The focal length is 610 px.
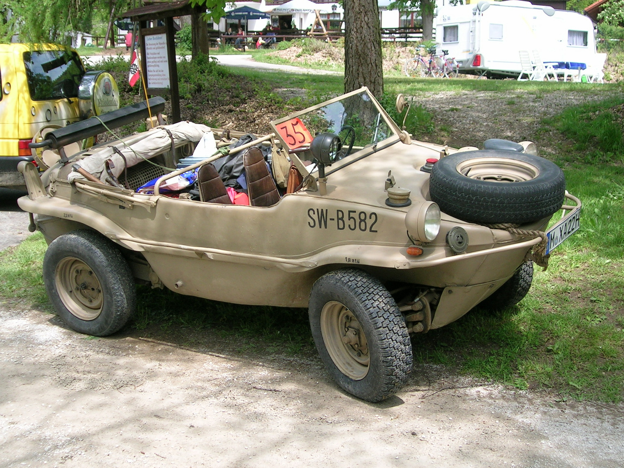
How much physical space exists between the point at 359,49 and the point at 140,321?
522 cm

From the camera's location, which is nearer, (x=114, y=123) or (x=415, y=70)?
(x=114, y=123)

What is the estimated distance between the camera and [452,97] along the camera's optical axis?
11.8 meters

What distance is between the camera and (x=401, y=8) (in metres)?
24.3

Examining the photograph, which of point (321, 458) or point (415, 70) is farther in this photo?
point (415, 70)

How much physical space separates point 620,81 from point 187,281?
10.7m

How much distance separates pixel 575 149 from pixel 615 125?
2.35ft

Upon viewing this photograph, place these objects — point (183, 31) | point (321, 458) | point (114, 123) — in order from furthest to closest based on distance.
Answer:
point (183, 31) → point (114, 123) → point (321, 458)

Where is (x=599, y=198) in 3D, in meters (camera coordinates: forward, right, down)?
(6.72, 3.15, -0.39)

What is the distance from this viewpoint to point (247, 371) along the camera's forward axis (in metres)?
4.16

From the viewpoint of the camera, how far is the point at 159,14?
28.1 feet

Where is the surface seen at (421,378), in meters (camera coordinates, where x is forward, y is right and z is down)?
(3.96, 0.71, 0.93)

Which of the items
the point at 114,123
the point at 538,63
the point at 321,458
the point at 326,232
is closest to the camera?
the point at 321,458

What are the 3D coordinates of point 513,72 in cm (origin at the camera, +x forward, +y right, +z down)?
(2072, 683, -547)

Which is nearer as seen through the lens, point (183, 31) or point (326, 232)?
point (326, 232)

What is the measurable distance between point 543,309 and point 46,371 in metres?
3.69

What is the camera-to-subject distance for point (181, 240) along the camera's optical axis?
14.1 feet

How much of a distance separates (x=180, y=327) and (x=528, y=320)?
2.70 m

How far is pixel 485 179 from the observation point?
3.74 m

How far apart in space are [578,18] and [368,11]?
1676cm

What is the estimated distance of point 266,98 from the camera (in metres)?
11.5

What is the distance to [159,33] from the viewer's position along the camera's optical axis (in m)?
8.82

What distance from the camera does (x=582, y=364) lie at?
3.98 metres
